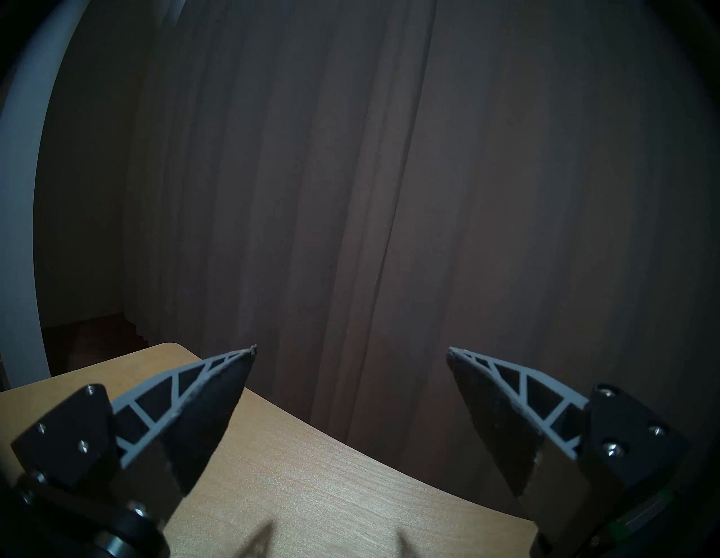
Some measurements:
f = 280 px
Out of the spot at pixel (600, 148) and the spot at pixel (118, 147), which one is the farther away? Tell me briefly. The spot at pixel (118, 147).
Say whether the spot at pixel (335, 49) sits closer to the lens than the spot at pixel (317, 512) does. No
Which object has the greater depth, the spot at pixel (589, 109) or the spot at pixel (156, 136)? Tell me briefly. The spot at pixel (156, 136) is the farther one.
